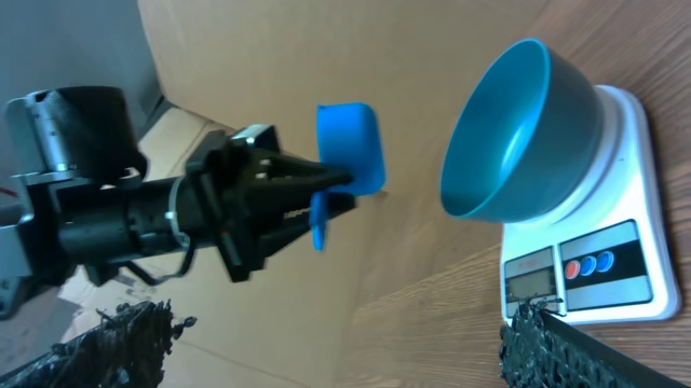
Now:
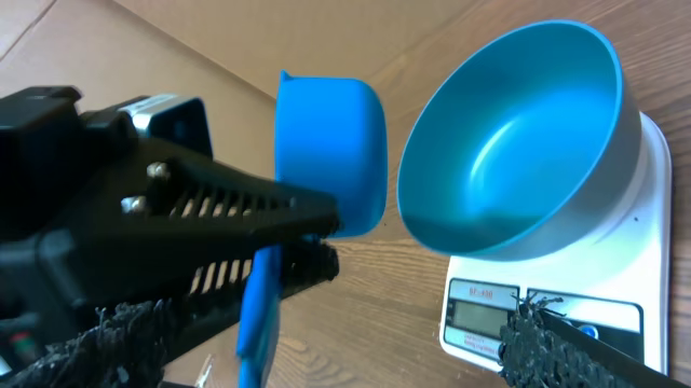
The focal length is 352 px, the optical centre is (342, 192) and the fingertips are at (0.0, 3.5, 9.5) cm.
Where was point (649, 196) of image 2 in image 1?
[626, 141]
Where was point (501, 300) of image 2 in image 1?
[542, 262]
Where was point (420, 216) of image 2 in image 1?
[457, 193]
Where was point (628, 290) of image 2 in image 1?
[623, 211]
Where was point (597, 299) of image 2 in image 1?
[605, 228]
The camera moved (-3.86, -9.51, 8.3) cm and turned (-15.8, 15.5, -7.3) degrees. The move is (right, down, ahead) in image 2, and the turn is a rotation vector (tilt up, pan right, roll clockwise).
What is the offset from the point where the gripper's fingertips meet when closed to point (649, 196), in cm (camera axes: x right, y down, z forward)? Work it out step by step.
In image 1: (626, 141)
Lens distortion: small
Without the rotation = (626, 141) rotated by (15.8, -15.5, 7.3) degrees = (515, 81)
Shift in x = 515 - 649 = -134 px
Pixels from centre = 515 - 342 = 173 px
Depth = (focal length * move right - pixels from centre * move ahead) / shift = (352 * (-3.86) - 173 * 8.3) / (-134) = (-1358.72 - 1435.9) / (-134) = -2794.62 / (-134) = 20.9 cm
Right of the camera: about 18.5 cm
Down from the camera: about 0.3 cm
From the fingertips = (right, down, depth) - fingertips = (18.5, 0.3, 20.9) - (0.0, 3.5, 9.5) = (18.5, -3.2, 11.4) cm
Between the fingers? no
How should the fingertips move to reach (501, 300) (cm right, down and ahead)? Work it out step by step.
In image 1: (542, 262)
Lens distortion: small
Without the rotation = (542, 262) rotated by (15.8, -15.5, 7.3) degrees = (424, 178)
Shift in y = 178 - 300 = -122 px
Pixels from centre = 178 - 192 = -14 px
Depth = (focal length * move down - pixels from centre * move ahead) / shift = (352 * (-9.51) - (-14) * 8.3) / (-122) = (-3347.52 - (-116.2)) / (-122) = -3231.32 / (-122) = 26.5 cm
Right of the camera = (x - centre x) * depth / focal length = (501 - 342) * 26.5 / 352 = 12.0 cm
Down from the camera = (y - centre y) * depth / focal length = (300 - 192) * 26.5 / 352 = 8.1 cm
From the fingertips = (right, down, depth) - fingertips = (12.0, 8.1, 26.5) - (0.0, 3.5, 9.5) = (12.0, 4.6, 17.0) cm
Between the fingers? no
